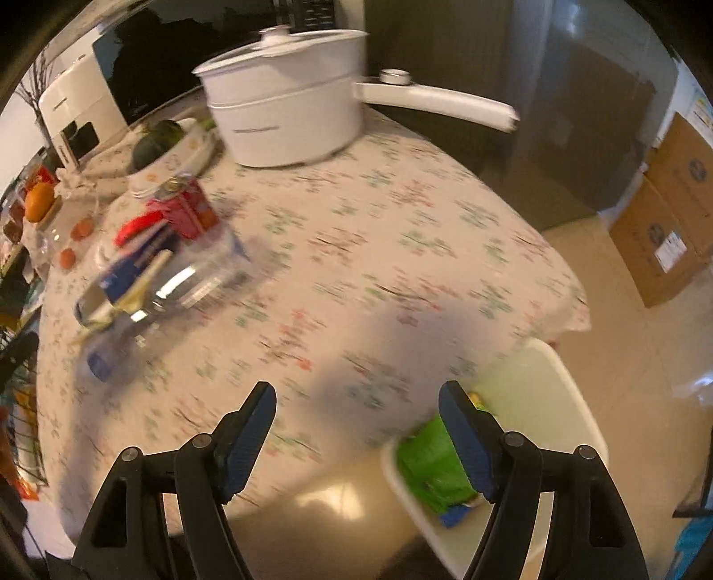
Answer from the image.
From the viewpoint of this photo, pixel [136, 312] is 0.17 meters away.
The camera sees pixel [551, 389] at a depth of 0.26 meters.
Between pixel [456, 321] and pixel [136, 312], the distance is 0.27 meters.
Seen from the camera, pixel [456, 321] lies at a depth of 0.22 meters.
Pixel [324, 345] is at a depth of 0.22 meters.
As the crow flies, pixel [334, 126] to pixel [551, 389] is 0.42 meters.
Of pixel [193, 191] and pixel [334, 126], the lower depth value goes to pixel [193, 191].
